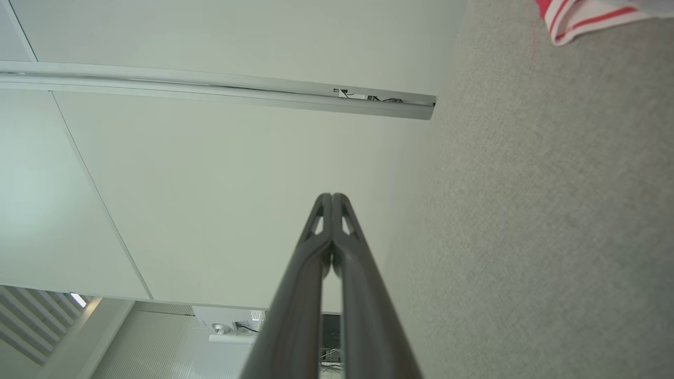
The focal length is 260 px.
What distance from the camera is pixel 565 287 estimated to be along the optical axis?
0.14 m

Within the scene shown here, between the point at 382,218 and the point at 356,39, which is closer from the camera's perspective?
the point at 356,39

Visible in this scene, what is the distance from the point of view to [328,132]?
2.371ft

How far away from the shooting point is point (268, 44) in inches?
23.88

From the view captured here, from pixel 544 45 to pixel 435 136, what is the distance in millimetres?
191

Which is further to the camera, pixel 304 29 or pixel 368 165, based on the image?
pixel 368 165

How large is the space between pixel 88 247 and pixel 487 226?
1.40 meters

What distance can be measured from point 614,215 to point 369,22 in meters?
0.59

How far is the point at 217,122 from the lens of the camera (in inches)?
28.18

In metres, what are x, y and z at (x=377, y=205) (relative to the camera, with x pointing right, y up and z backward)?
(0.143, -0.068, -0.852)

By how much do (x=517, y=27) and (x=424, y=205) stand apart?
0.736ft

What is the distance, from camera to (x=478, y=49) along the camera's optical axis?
26.2 cm

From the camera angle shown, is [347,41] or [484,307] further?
[347,41]

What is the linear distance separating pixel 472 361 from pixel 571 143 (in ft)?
0.65

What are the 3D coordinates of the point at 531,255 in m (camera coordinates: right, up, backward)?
(0.133, -0.048, -0.171)

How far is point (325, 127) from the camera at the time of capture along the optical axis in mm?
716

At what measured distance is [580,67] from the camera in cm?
14.5

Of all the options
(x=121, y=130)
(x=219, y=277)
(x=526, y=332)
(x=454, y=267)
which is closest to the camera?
(x=526, y=332)

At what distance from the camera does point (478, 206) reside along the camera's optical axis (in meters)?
0.23

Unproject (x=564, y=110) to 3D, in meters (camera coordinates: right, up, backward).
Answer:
(0.142, 0.045, -0.154)

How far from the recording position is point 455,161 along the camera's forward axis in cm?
28.5

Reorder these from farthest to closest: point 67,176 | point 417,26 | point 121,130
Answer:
point 67,176 → point 121,130 → point 417,26

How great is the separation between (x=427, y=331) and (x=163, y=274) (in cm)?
116.4
